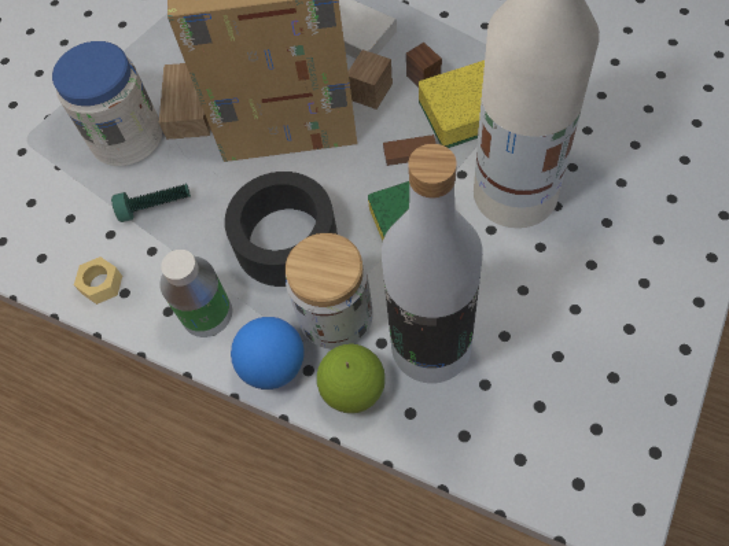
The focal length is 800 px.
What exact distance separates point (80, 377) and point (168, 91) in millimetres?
870

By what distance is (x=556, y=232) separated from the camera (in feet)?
2.652

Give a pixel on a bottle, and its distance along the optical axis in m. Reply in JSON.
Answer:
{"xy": [195, 294], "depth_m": 0.714}

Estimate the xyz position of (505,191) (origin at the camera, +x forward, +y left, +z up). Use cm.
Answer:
(76.0, -13.5, 7.8)

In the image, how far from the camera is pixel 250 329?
28.08 inches

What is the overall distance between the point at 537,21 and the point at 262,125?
33.9 centimetres

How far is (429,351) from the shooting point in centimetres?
67.5

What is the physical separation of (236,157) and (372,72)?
0.176 m

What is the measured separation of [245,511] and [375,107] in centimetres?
84.9

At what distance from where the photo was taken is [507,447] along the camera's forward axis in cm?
71.3

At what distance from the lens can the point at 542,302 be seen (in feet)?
2.540

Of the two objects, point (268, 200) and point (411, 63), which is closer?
point (268, 200)

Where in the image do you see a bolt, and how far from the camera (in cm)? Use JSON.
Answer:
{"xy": [147, 200], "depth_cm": 83.7}

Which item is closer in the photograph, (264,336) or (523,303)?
(264,336)

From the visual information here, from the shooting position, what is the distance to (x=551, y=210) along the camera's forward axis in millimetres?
810

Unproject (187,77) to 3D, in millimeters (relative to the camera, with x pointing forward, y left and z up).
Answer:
(897, 201, 222)

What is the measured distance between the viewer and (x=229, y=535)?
1.421m

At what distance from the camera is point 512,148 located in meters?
0.699
